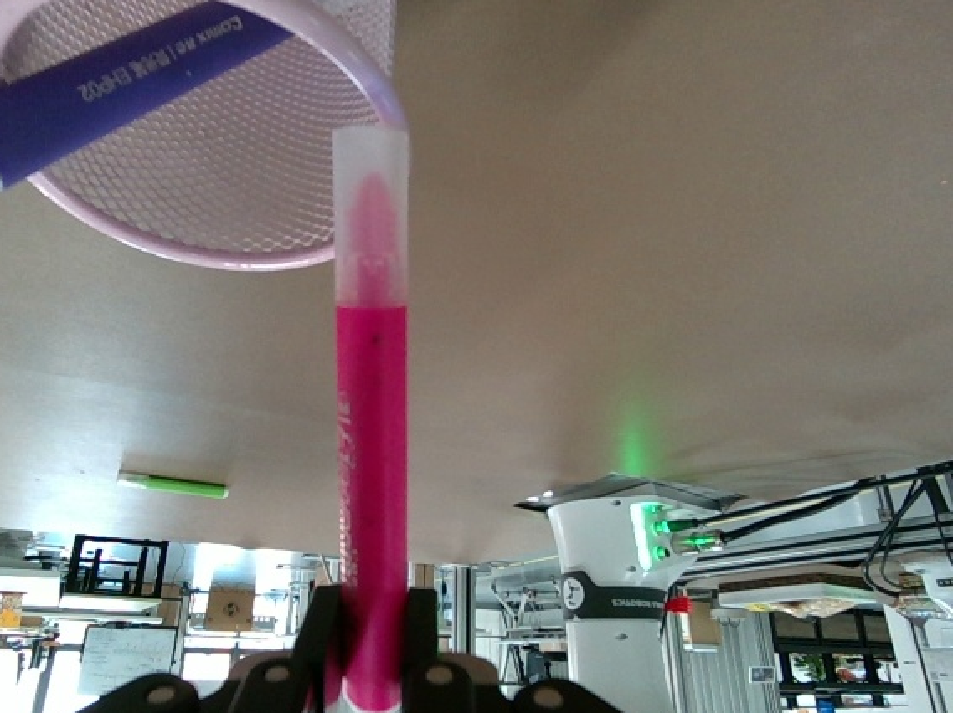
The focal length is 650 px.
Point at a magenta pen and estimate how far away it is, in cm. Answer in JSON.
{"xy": [372, 457], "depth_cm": 13.3}
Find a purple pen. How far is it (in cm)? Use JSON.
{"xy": [101, 87], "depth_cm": 13.2}
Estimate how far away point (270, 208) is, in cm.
18.8
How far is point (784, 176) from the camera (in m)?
0.279
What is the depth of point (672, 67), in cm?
23.0
